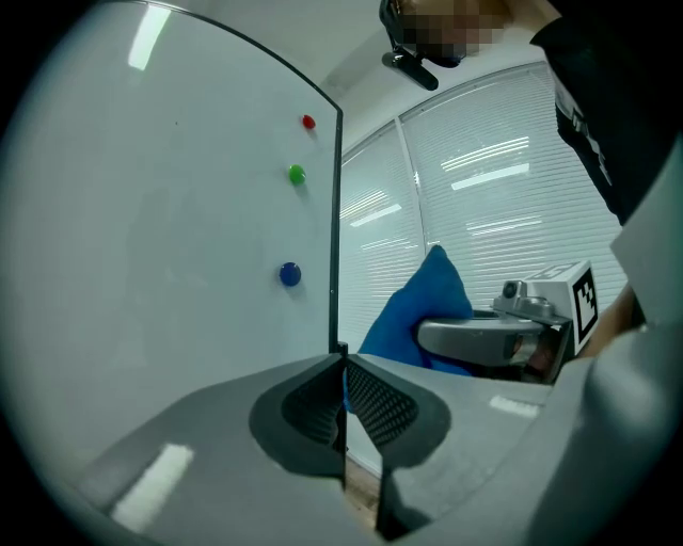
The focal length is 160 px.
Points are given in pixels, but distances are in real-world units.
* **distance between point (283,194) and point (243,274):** 5 inches
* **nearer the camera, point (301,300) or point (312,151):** Point (301,300)
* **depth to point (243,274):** 6 inches
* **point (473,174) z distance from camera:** 22 inches
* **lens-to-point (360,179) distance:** 43 inches
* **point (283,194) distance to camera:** 8 inches
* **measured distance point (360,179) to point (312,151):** 39 inches
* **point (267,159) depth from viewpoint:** 7 inches
